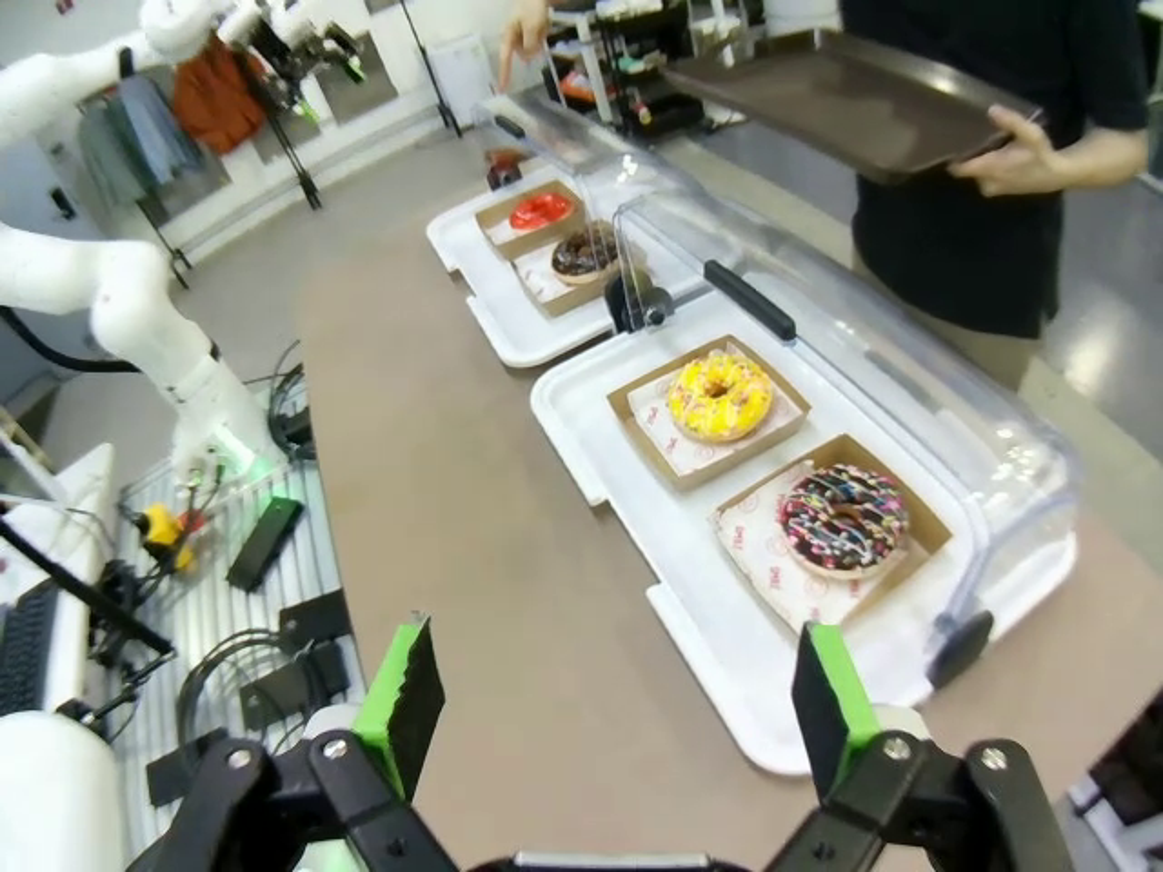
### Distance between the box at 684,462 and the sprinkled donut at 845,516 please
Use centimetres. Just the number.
16.2

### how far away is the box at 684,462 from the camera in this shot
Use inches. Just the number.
22.5

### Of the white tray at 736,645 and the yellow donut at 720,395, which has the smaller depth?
white tray

